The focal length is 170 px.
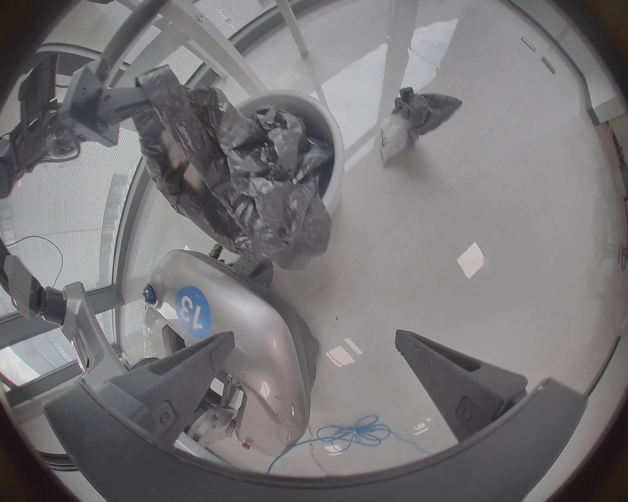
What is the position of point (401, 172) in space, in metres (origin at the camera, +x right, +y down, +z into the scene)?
(0.218, -0.196, 0.364)

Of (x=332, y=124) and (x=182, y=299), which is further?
(x=182, y=299)

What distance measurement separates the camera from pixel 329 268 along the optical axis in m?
0.445

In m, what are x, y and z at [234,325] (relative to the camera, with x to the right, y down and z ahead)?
(-0.123, 0.115, 0.237)

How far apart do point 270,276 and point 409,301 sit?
1.261 ft

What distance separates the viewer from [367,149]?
376 mm

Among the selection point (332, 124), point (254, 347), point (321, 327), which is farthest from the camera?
point (321, 327)

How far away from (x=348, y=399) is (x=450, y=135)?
89.5cm

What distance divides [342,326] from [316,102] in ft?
1.649

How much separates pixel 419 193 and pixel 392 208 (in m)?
0.079

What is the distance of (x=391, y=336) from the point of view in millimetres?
427

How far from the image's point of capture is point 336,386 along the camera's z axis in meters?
0.492

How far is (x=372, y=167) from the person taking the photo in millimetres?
381

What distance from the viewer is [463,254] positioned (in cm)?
34.7

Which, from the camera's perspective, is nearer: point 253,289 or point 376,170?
point 253,289

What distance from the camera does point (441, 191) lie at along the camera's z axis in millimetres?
343

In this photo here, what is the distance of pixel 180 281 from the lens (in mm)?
259

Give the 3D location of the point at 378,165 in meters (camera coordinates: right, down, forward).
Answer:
(0.163, -0.213, 0.376)

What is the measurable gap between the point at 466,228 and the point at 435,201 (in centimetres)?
11.1

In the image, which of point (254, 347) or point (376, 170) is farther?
point (376, 170)

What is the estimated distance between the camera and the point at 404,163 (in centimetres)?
35.8

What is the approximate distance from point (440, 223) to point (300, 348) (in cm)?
42.5

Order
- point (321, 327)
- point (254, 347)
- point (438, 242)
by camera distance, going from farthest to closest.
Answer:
point (321, 327) → point (438, 242) → point (254, 347)
